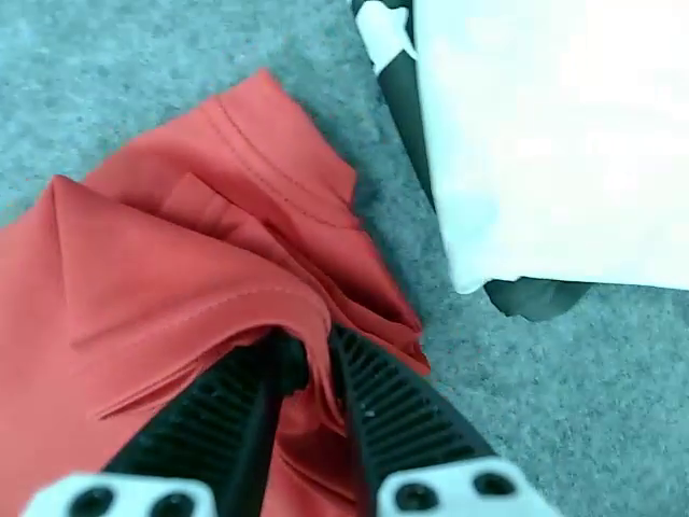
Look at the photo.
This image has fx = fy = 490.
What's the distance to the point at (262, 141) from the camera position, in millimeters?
169 millimeters
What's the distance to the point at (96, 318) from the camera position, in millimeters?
137 millimeters
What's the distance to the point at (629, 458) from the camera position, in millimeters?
208 millimeters
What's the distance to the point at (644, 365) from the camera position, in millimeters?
208 millimeters
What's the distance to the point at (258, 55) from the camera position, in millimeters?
190 millimeters
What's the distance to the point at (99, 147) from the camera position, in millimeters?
183 millimeters
